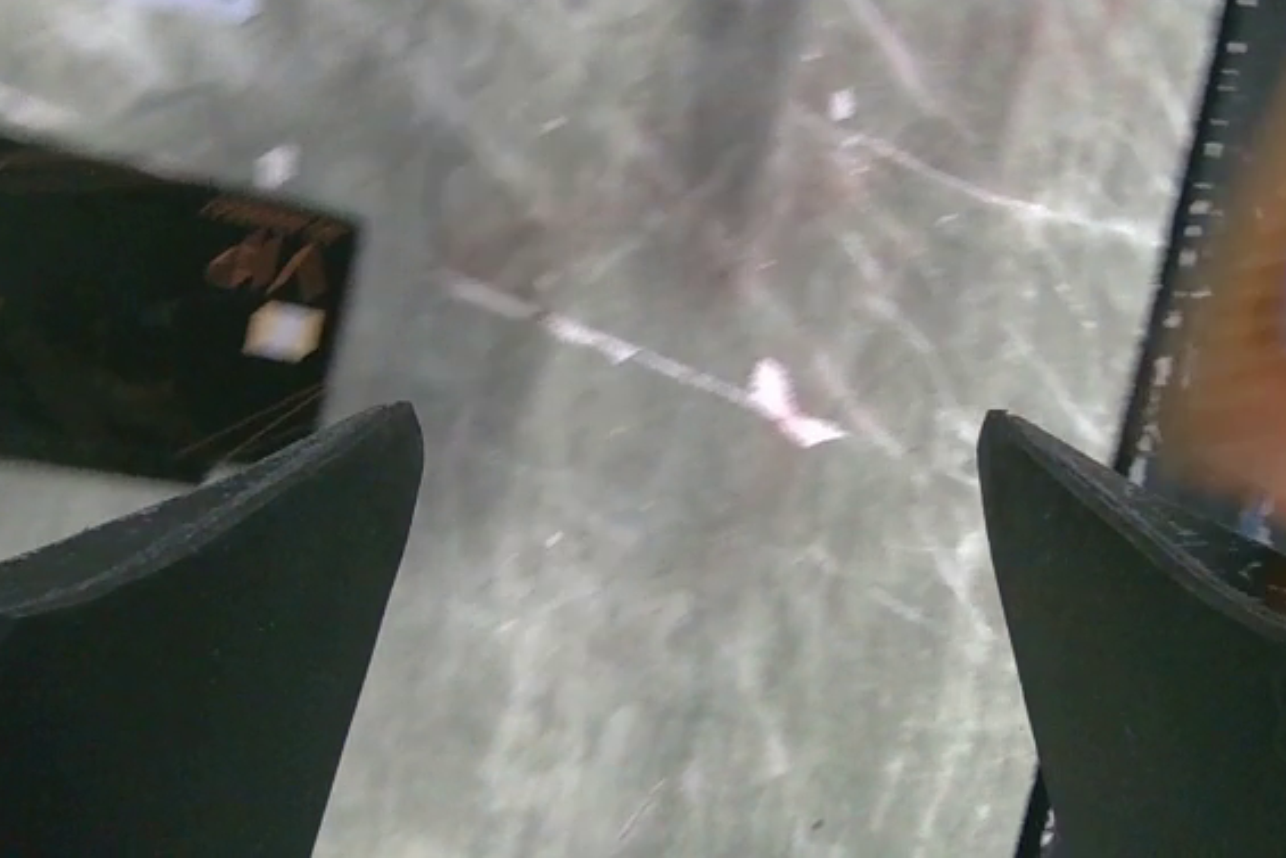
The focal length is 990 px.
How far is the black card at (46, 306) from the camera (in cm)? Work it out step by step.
True size: about 5.7 cm
Edges: (24, 459), (69, 153)
Size in pixels = sqrt((69 - 24)^2 + (459 - 153)^2) = 309 px
Depth = focal length * true size / size in pixels = 990 * 5.7 / 309 = 18.3 cm
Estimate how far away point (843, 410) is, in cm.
26.5
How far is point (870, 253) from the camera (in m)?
0.27
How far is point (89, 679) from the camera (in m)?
0.07
